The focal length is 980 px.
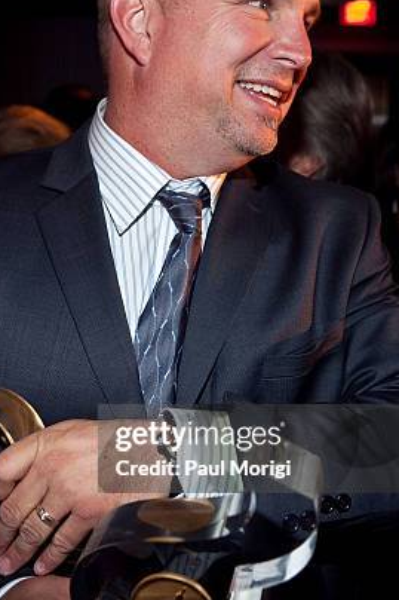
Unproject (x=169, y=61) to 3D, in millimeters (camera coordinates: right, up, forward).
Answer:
(-32, 253, 1044)

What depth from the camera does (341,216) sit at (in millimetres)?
1103

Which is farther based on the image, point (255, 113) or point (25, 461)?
point (255, 113)

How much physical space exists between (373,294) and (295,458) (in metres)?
0.48

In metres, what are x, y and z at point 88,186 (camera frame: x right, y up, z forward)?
(-0.12, 0.12, 1.04)

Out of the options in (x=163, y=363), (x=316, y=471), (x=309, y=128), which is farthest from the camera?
(x=309, y=128)

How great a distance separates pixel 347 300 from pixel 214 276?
0.51 feet

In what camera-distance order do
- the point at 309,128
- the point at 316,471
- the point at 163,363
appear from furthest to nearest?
the point at 309,128, the point at 163,363, the point at 316,471

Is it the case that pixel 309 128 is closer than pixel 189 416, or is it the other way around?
pixel 189 416

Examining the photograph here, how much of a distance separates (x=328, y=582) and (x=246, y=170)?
58 cm

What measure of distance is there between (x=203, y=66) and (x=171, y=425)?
498 mm

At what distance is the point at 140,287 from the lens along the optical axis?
99 centimetres

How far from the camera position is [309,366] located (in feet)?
3.23

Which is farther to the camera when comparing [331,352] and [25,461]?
[331,352]

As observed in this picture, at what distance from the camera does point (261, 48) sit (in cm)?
96

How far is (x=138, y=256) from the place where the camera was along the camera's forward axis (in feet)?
3.31

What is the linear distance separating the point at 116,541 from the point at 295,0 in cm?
59

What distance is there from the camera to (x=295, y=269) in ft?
3.38

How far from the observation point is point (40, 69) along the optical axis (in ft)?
26.4

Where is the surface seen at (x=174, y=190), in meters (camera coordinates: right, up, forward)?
(-0.03, 0.12, 1.06)

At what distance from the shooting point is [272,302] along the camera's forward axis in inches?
39.4

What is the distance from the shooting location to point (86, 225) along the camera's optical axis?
99cm

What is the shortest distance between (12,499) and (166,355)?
0.28m
